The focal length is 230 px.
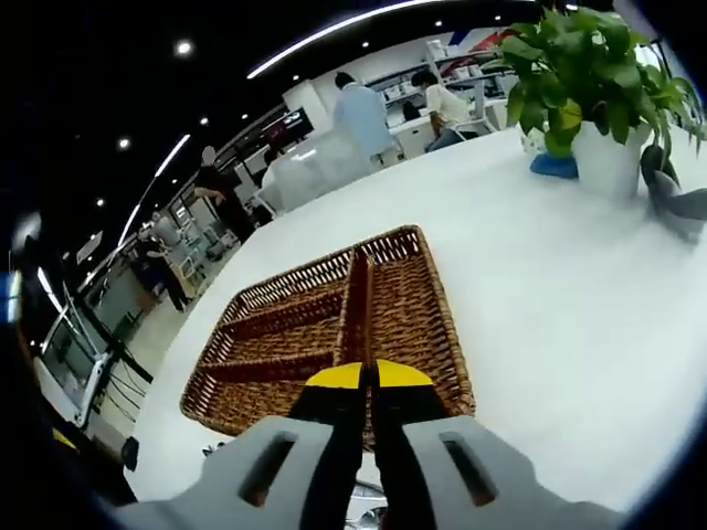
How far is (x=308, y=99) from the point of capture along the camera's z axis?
4.27m

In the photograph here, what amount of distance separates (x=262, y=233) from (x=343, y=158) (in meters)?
0.47

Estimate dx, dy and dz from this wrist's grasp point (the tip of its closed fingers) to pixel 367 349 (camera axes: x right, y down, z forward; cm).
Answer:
(-1.0, 3.7, 9.4)

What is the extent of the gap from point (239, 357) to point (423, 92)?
8.074ft

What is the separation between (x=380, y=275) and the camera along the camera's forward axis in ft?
1.05

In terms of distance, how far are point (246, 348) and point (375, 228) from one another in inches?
13.02

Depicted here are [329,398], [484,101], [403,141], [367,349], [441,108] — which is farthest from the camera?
[403,141]

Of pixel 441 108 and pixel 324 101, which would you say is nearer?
pixel 441 108

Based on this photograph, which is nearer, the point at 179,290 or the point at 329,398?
the point at 329,398

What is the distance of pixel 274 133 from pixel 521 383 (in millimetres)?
3164

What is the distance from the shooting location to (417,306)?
0.25 m

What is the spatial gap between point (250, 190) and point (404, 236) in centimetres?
529.3

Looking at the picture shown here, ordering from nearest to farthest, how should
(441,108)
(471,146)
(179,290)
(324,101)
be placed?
(471,146)
(441,108)
(179,290)
(324,101)

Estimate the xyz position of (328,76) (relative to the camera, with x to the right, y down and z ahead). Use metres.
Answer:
(-0.816, -3.993, 3.970)

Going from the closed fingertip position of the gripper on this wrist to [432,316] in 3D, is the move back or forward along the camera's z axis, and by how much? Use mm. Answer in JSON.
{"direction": "forward", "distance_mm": 101}

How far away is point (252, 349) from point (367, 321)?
19.8 cm

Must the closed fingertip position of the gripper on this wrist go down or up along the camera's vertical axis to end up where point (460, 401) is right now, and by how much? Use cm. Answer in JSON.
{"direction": "down", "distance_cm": 3.0}

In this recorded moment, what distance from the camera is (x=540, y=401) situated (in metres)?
0.11

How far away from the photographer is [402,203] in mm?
515

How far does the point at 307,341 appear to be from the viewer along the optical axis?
0.907ft

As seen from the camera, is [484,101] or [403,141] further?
[403,141]

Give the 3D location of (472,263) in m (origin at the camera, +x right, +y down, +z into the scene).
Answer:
(0.133, 0.007, 0.271)

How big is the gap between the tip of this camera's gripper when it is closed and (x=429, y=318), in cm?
11.4

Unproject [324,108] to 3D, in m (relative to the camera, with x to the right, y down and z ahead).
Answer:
(-0.924, -3.322, 4.393)

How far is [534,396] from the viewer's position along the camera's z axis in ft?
0.39

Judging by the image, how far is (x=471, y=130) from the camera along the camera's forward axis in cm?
166.2

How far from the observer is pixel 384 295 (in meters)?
0.29
